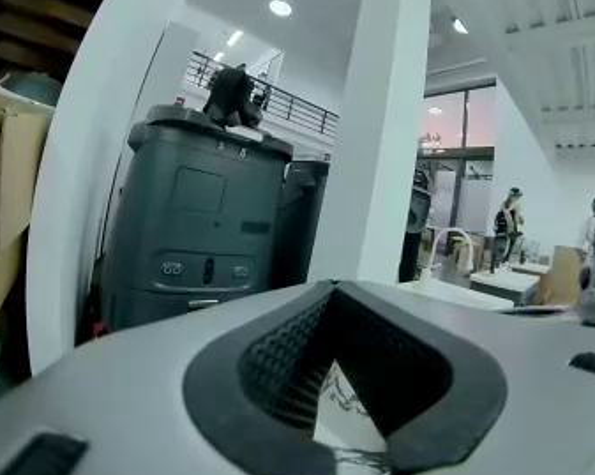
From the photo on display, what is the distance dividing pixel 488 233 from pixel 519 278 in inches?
153.29

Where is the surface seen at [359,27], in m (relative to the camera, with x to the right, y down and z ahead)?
(0.248, -0.865, 0.856)

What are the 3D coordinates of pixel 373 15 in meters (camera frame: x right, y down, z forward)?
(0.295, -0.877, 0.786)

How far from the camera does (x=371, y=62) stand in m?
0.798

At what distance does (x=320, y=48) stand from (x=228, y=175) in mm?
6572

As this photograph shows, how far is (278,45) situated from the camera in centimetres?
545.5

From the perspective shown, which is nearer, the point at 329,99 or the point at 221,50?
the point at 221,50

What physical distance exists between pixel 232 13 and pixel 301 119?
3.316m

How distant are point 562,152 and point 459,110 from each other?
271.9 cm

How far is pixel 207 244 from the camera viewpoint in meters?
0.871

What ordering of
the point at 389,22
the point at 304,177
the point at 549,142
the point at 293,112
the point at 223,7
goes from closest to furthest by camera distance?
1. the point at 389,22
2. the point at 304,177
3. the point at 549,142
4. the point at 223,7
5. the point at 293,112

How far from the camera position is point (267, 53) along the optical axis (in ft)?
18.318

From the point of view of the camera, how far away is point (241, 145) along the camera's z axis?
0.847 meters

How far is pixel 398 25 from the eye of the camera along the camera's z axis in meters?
0.691

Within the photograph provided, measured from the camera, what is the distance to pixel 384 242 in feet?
2.820

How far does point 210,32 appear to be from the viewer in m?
4.725

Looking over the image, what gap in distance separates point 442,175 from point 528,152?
2.153m

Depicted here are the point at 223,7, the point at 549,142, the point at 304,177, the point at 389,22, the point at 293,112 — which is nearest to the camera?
the point at 389,22

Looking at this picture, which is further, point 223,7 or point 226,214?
point 223,7

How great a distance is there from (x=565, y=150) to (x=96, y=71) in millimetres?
6439

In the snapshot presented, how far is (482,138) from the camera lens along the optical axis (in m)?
4.968

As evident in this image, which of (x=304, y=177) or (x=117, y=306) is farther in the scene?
(x=304, y=177)

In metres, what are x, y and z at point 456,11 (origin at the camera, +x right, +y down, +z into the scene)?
(1.126, -1.535, 1.214)
